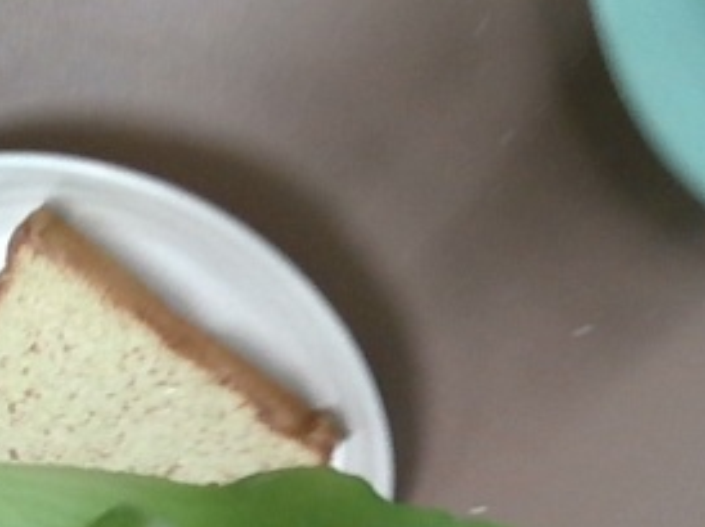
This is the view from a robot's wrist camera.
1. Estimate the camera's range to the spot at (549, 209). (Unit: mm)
285
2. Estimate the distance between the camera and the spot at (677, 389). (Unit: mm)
305
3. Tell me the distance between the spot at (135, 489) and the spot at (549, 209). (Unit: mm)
174
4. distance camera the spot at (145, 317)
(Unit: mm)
293
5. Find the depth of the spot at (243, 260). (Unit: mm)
286
